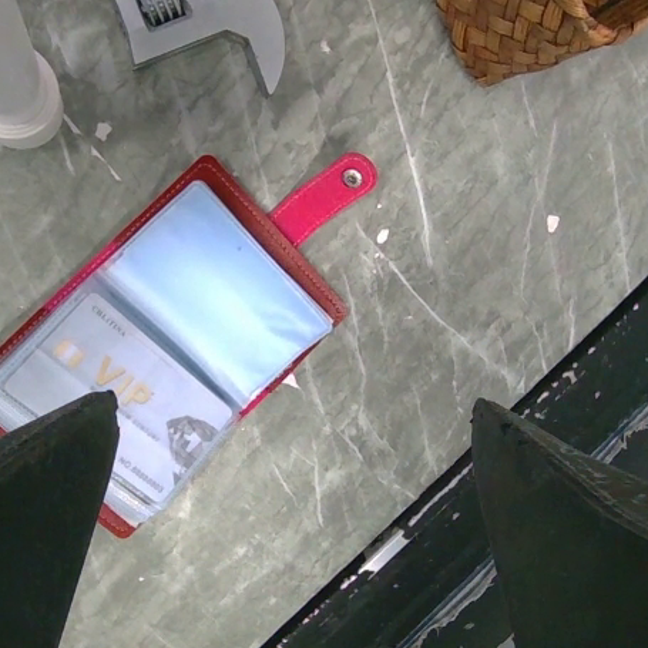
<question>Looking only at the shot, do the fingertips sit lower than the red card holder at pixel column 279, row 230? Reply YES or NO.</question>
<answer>YES</answer>
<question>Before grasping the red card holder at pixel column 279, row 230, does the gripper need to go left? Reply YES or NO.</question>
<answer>YES</answer>
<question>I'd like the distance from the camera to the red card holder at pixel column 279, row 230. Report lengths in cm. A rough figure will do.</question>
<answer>29 centimeters</answer>
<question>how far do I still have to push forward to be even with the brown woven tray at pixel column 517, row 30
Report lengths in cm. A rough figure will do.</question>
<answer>19 centimeters</answer>
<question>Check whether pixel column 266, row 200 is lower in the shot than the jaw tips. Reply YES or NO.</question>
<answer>NO</answer>
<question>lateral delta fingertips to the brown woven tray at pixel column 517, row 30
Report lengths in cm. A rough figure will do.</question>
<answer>9 centimeters to the right</answer>
